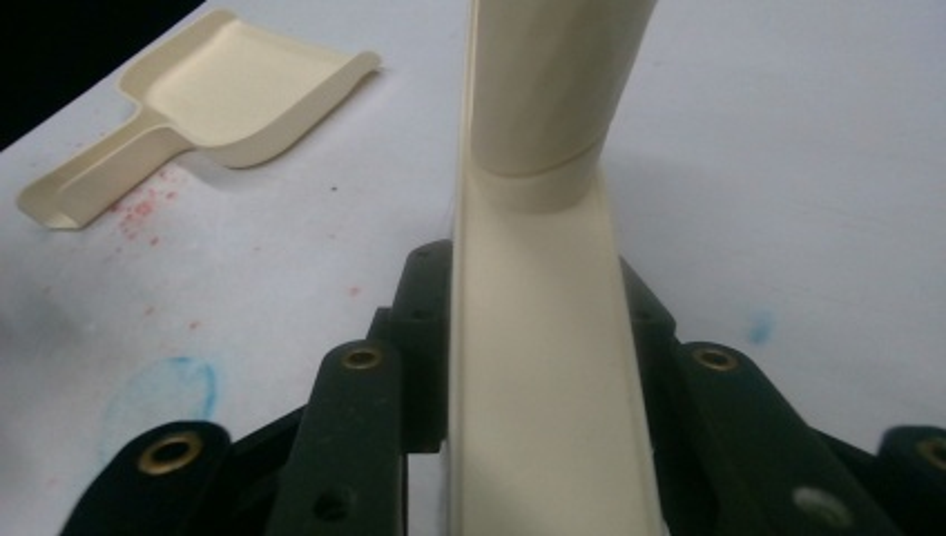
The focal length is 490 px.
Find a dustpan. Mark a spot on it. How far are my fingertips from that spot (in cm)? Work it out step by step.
Where the fingertips would meet: pixel (510, 296), depth ≈ 11.2 cm
Dustpan: pixel (235, 94), depth ≈ 30.3 cm
Forward = object depth − fingertip depth = 30.3 − 11.2 = 19.1 cm
Right of the fingertips ≈ -15.8 cm
Down from the fingertips ≈ -11.5 cm
Straight-line distance = √(forward² + right² + down²) = √(19.1² + (-15.8)² + (-11.5)²) = 27.3 cm
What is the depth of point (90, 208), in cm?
26.0
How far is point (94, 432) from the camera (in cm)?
18.2
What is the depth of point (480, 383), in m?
0.074
